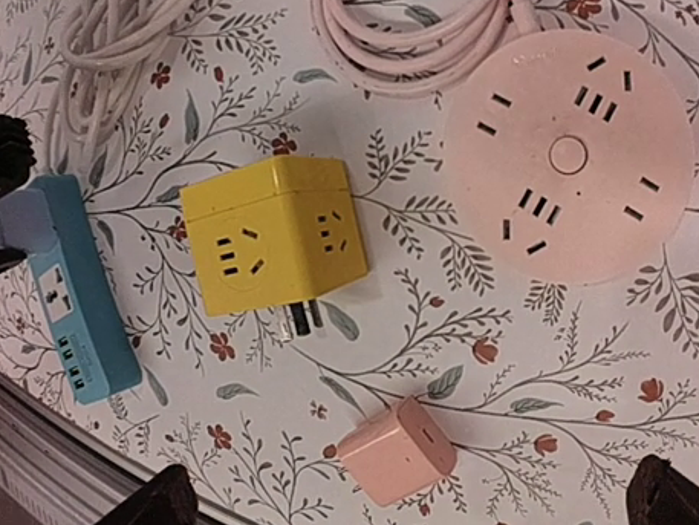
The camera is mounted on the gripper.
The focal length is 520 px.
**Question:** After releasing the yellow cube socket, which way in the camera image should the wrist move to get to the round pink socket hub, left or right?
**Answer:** Right.

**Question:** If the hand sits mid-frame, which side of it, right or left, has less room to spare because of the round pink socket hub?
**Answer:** Right.

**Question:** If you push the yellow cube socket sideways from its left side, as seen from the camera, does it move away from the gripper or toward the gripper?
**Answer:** Toward the gripper.

